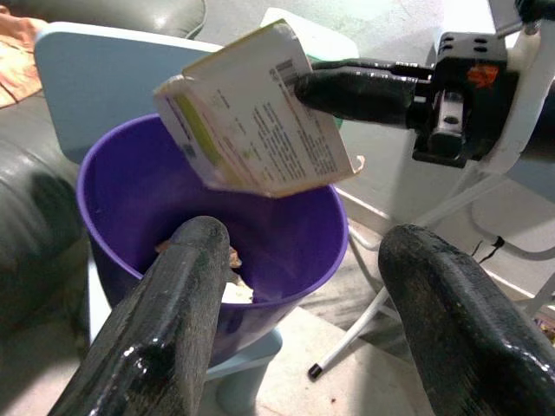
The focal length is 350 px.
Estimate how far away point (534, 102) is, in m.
0.14
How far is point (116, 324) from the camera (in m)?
0.06
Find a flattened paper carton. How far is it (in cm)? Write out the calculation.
Location: (257, 134)
Opposite edges: (215, 52), (290, 194)
Apparent size = sqrt((290 - 215)^2 + (194 - 52)^2) = 161 px
Actual size: about 11.6 cm
Depth = focal length * actual size / apparent size = 350 * 11.6 / 161 = 25.2 cm
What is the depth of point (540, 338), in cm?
5.6
